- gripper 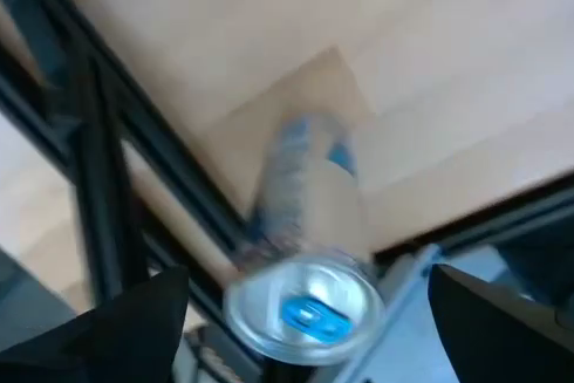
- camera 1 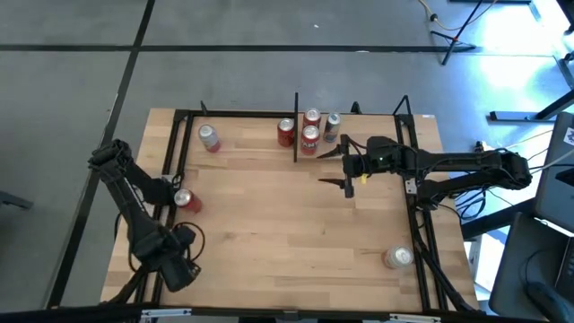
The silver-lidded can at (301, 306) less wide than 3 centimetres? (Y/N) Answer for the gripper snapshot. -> N
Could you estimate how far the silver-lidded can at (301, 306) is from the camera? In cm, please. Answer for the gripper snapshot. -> 14
